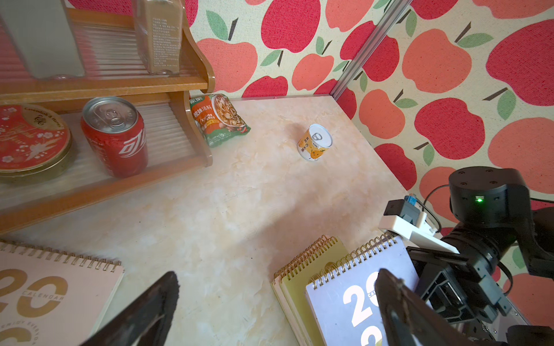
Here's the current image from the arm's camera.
<question>left or right to line up w/ the small can @ <112, 123>?</question>
<answer>left</answer>
<question>What's the remaining forward stroke to the small can @ <112, 123>? No need to be exact.</question>
<answer>7 inches</answer>
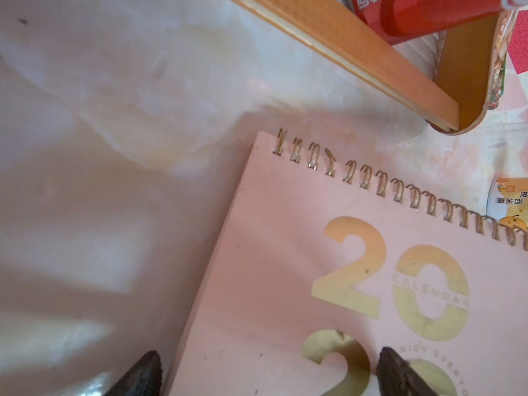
<question>left or right to line up w/ the red cola can @ <404, 14>?</question>
<answer>right</answer>
<question>What's the remaining forward stroke to the red cola can @ <404, 14>? No need to be exact.</question>
<answer>4 inches</answer>
